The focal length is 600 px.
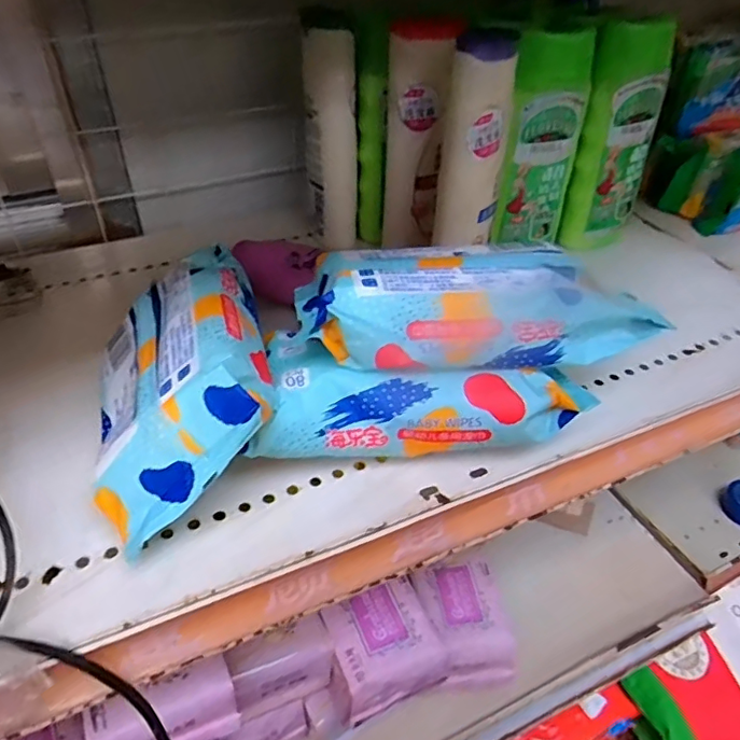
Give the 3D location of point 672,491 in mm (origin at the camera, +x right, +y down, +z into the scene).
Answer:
(348, 141, 693)

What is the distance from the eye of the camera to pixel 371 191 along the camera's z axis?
47.9 cm

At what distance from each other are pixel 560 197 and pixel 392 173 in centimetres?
13.0

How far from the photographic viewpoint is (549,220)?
18.46 inches

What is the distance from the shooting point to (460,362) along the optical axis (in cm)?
28.8

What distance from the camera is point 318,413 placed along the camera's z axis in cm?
28.2

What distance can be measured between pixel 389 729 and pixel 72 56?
570 millimetres

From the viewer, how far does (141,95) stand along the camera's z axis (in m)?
0.489

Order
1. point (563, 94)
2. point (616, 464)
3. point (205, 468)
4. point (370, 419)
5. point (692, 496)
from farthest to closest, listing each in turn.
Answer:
1. point (692, 496)
2. point (563, 94)
3. point (616, 464)
4. point (370, 419)
5. point (205, 468)

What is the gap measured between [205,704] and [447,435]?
20.1 cm

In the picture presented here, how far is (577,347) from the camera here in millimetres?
304

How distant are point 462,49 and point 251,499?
0.274 meters

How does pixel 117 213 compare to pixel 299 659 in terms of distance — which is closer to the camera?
pixel 299 659

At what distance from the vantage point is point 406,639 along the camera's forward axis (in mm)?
421

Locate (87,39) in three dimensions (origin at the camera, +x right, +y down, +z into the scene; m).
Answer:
(-0.213, -0.249, 0.453)

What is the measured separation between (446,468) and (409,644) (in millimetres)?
177

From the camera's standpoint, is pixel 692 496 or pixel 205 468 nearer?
pixel 205 468

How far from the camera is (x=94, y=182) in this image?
515 millimetres

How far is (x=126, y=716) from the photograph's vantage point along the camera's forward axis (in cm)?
30.7

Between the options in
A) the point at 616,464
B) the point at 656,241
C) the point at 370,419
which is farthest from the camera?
the point at 656,241

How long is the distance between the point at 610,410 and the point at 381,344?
0.166 m

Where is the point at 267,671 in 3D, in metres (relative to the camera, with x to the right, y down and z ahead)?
(-0.069, 0.203, 0.397)

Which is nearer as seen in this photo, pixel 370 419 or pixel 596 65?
pixel 370 419
